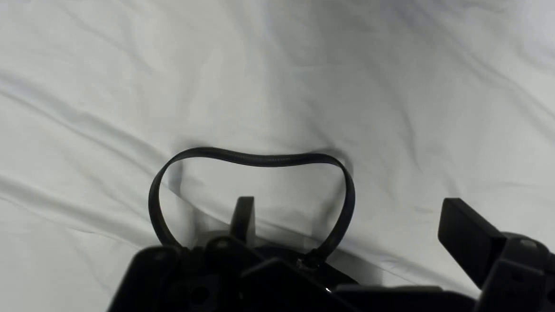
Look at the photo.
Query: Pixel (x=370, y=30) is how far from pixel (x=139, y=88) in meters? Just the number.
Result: 0.261
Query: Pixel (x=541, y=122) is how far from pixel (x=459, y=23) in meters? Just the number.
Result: 0.140
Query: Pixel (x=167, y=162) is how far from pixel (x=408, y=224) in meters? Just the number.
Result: 0.297
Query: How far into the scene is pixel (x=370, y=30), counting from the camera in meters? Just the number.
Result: 0.359
